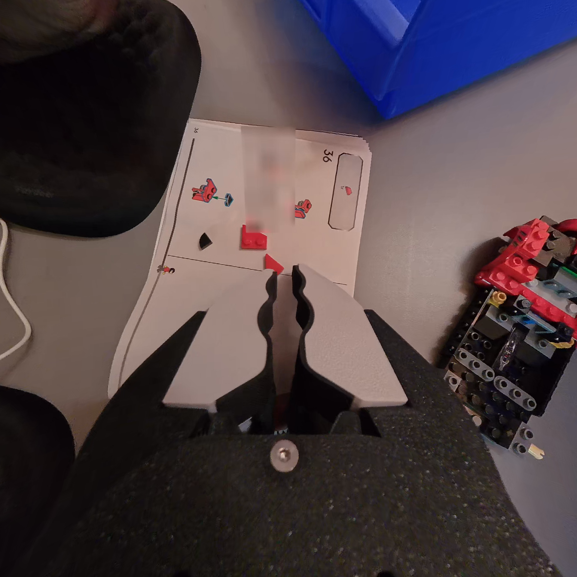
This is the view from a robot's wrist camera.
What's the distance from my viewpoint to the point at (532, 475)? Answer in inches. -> 5.1 inches
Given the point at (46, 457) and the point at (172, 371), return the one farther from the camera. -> the point at (46, 457)
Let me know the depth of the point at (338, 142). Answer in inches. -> 6.7 inches
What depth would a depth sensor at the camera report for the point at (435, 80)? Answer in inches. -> 5.7 inches
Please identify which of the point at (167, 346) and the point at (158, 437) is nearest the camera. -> the point at (158, 437)
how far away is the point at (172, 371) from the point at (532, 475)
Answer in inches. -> 7.5 inches
